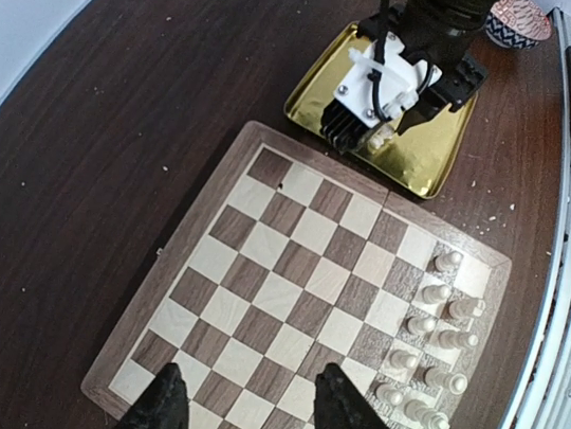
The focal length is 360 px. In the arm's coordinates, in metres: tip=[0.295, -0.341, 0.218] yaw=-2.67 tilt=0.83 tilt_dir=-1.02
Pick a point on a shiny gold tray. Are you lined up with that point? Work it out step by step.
Shiny gold tray: pixel (418, 158)
Spot straight below the gripper: (269, 354)
Offset right in the picture ≈ 0.152 m
Offset up in the picture ≈ 0.177 m
Picture right, in the arm's axes = (cos(yaw), sin(yaw)) = (cos(-2.67), sin(-2.67)) = (-0.891, -0.454)
Picture up, in the arm's axes = (-sin(yaw), cos(yaw)) = (0.454, -0.891)
Move = offset right · picture right + offset up · picture up = 0.152 · (-0.891, -0.454) + 0.177 · (0.454, -0.891) = (-0.055, -0.227) m
Goal = tip + move = (0.295, -0.341) + (-0.055, -0.227) = (0.240, -0.568) m
Length of the move = √((-0.055)² + (-0.227)²) = 0.234 m
Lined up (within 0.02 m)? 0.234 ≥ 0.02, so no
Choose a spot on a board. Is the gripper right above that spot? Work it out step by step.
Board: pixel (295, 269)
Spot straight below the gripper: (269, 354)
Offset right in the picture ≈ 0.021 m
Offset up in the picture ≈ 0.067 m
Picture right, in the arm's axes = (cos(yaw), sin(yaw)) = (cos(-2.67), sin(-2.67)) = (-0.891, -0.454)
Picture up, in the arm's axes = (-sin(yaw), cos(yaw)) = (0.454, -0.891)
Move = offset right · picture right + offset up · picture up = 0.021 · (-0.891, -0.454) + 0.067 · (0.454, -0.891) = (0.012, -0.069) m
Goal = tip + move = (0.295, -0.341) + (0.012, -0.069) = (0.307, -0.410) m
Length of the move = √(0.012² + (-0.069)²) = 0.070 m
Lined up (within 0.02 m)? 0.070 ≥ 0.02, so no
